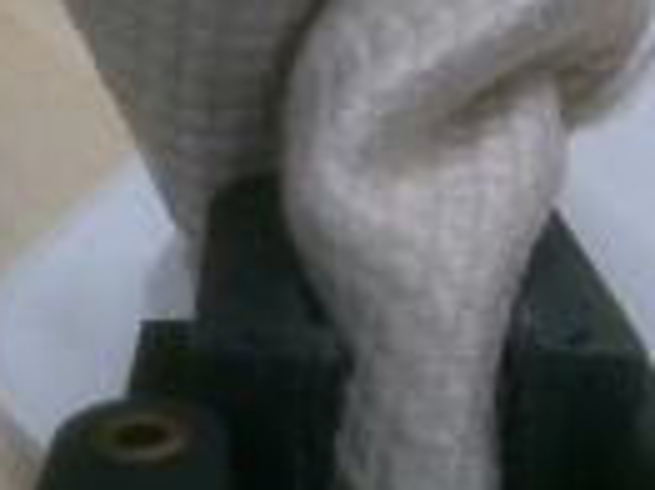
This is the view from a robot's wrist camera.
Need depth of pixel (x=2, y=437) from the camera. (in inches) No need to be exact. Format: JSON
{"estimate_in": 6}
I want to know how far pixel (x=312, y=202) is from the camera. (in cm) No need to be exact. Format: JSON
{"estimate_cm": 8}
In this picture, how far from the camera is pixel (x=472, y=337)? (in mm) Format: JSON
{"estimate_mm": 81}
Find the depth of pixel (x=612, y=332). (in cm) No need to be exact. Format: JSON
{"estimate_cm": 8}
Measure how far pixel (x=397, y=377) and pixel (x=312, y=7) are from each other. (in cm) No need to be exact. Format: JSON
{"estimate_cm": 3}
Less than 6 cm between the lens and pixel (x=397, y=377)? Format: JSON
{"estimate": false}
